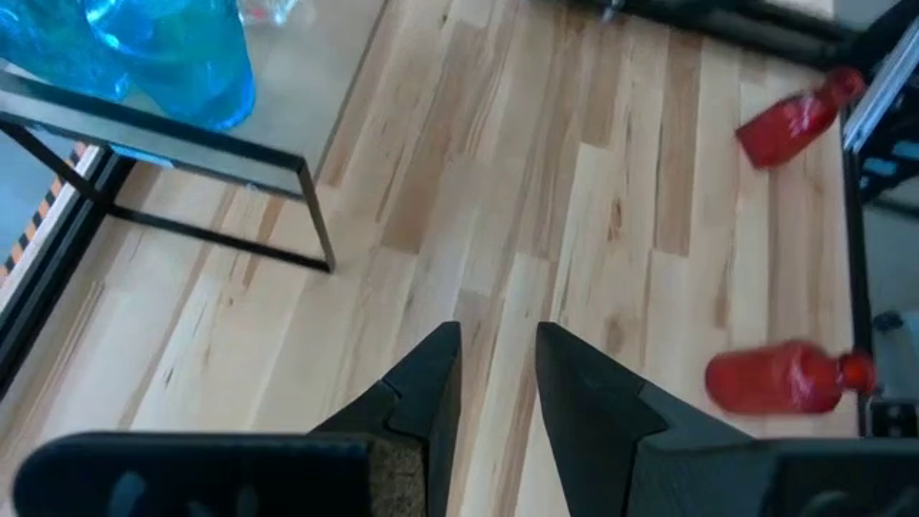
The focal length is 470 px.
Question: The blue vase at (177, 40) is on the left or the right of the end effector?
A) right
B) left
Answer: B) left

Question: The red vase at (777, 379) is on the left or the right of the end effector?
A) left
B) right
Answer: B) right

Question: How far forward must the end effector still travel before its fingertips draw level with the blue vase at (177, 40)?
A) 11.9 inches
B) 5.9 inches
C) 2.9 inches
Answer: B) 5.9 inches

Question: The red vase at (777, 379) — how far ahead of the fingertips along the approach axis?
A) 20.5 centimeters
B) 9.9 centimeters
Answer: A) 20.5 centimeters

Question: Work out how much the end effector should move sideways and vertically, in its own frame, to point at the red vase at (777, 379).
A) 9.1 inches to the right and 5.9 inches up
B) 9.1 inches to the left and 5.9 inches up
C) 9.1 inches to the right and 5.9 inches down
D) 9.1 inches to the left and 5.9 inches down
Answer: C) 9.1 inches to the right and 5.9 inches down

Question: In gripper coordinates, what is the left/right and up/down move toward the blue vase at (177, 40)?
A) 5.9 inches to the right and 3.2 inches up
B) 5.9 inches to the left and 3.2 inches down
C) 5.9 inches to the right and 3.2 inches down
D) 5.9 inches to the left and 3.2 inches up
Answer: D) 5.9 inches to the left and 3.2 inches up

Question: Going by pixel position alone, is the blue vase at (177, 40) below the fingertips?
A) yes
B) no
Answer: B) no

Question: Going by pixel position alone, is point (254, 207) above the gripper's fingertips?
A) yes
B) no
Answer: A) yes

